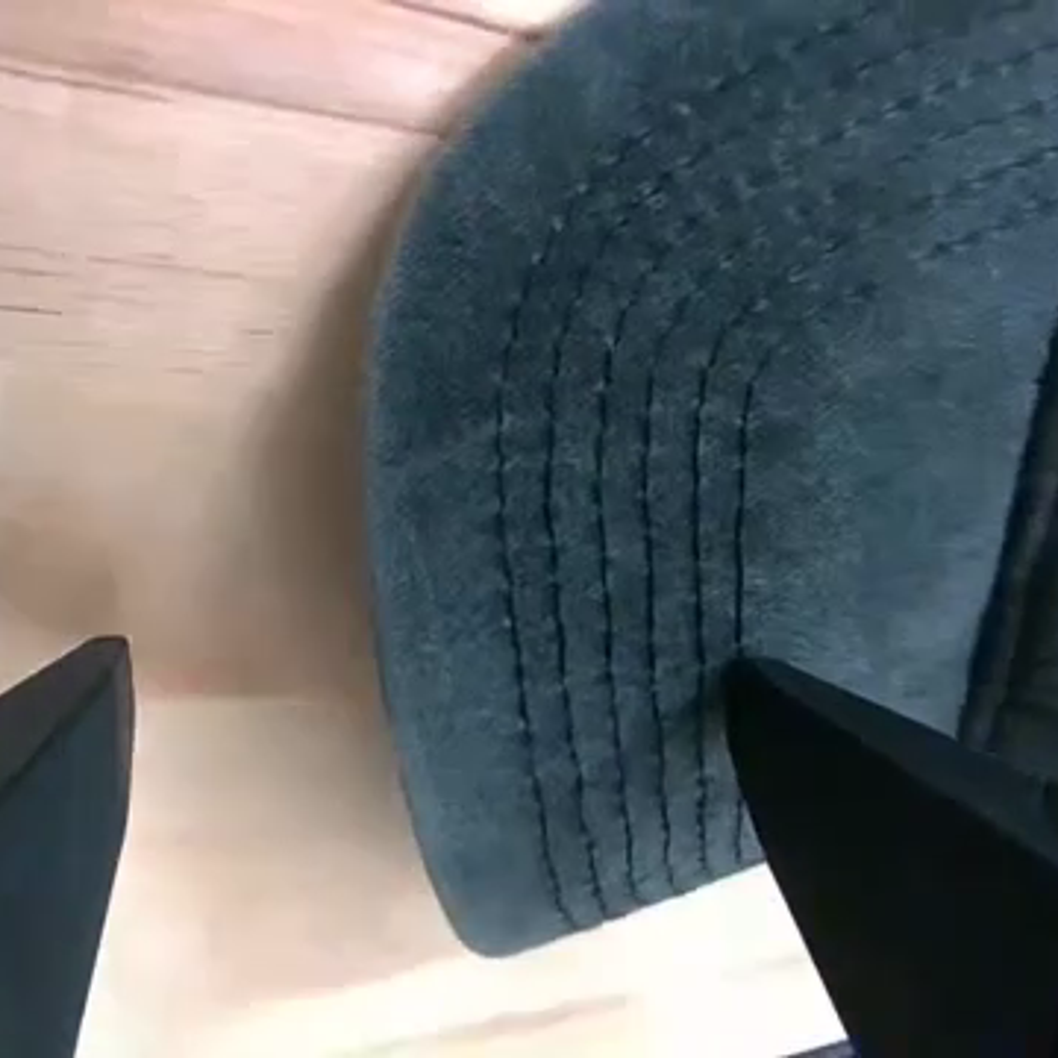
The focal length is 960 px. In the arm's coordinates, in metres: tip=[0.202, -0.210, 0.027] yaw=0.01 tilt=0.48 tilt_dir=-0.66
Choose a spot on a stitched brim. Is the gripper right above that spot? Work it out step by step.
Stitched brim: at (598, 501)
Going straight down, the gripper lands at: (438, 629)
Offset right in the picture ≈ 0.022 m
Offset up in the picture ≈ 0.014 m
Picture right, in the arm's axes = (cos(yaw), sin(yaw)) = (cos(0.01), sin(0.01)) = (1.000, 0.010)
Picture up, in the arm's axes = (-sin(yaw), cos(yaw)) = (-0.010, 1.000)
Move = offset right * picture right + offset up * picture up = 0.022 * (1.000, 0.010) + 0.014 * (-0.010, 1.000) = (0.022, 0.014) m
Goal = tip + move = (0.202, -0.210) + (0.022, 0.014) = (0.224, -0.196) m
Distance to move = sqrt(0.022^2 + 0.014^2) = 0.026 m
Lined up (within 0.02 m)? 0.026 >= 0.02, so no
